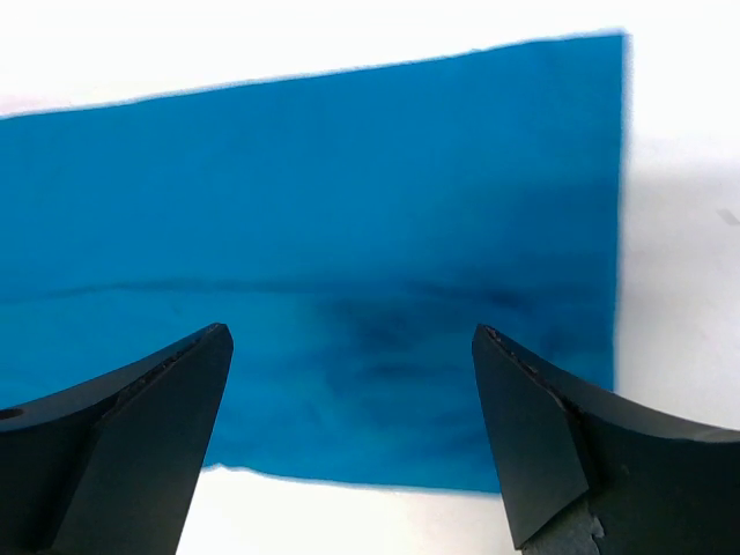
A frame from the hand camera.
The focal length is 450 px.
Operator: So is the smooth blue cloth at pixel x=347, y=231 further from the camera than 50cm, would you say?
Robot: No
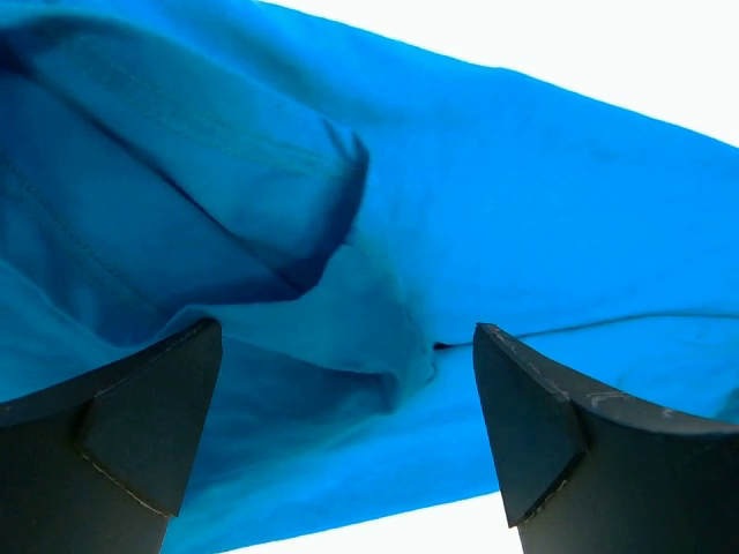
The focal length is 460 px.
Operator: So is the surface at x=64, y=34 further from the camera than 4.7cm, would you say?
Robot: Yes
